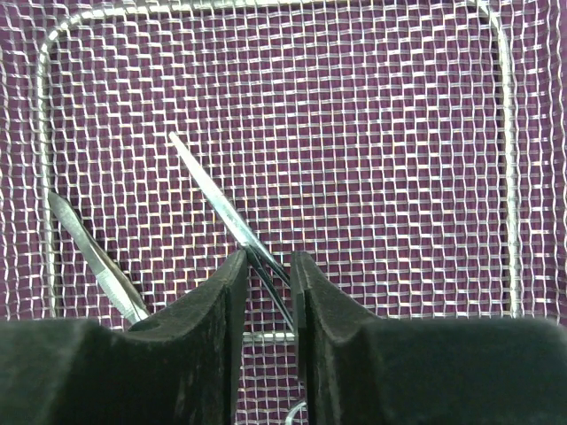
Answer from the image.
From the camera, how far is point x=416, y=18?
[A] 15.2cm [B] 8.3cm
[A]
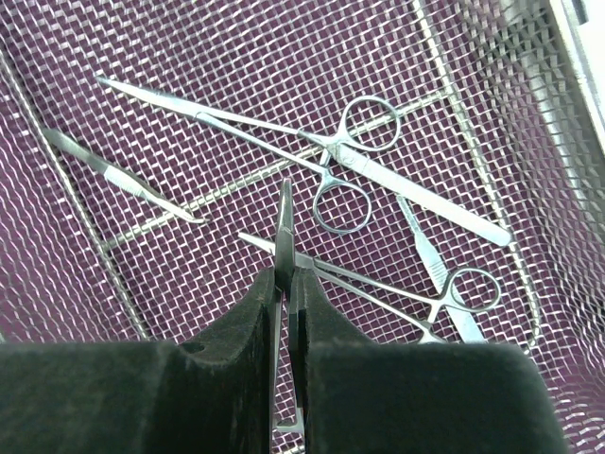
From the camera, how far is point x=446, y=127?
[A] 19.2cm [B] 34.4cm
[A]
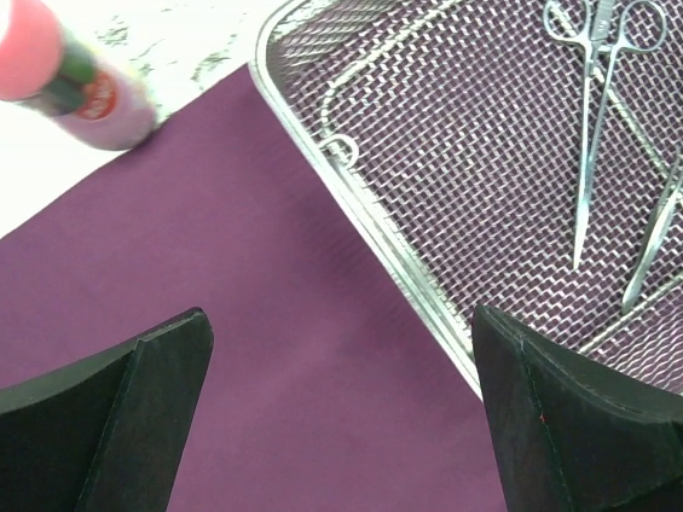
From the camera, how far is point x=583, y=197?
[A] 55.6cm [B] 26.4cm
[B]
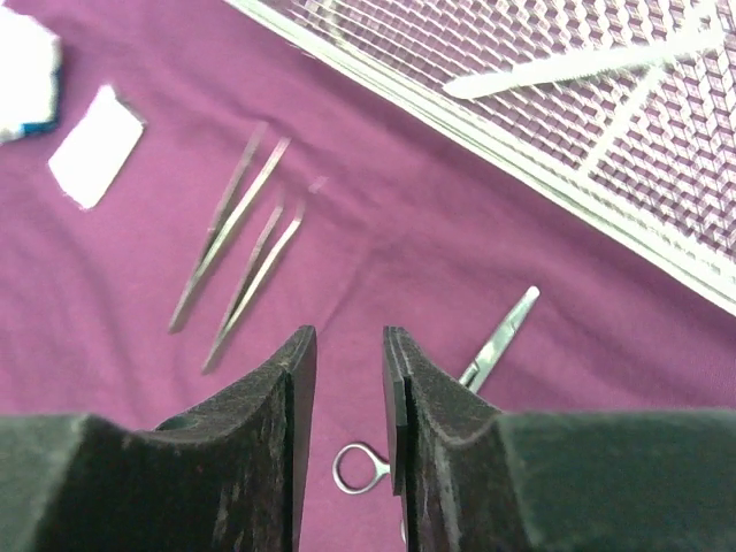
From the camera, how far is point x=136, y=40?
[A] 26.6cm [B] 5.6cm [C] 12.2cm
[A]
